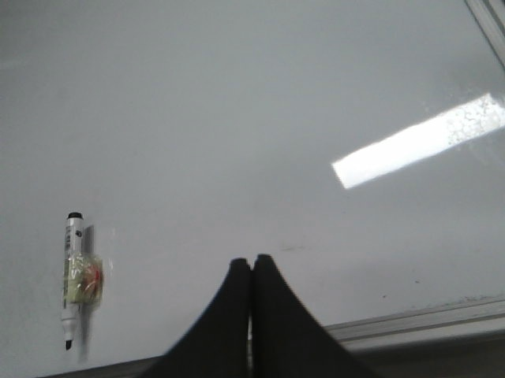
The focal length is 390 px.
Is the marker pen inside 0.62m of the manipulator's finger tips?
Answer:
yes
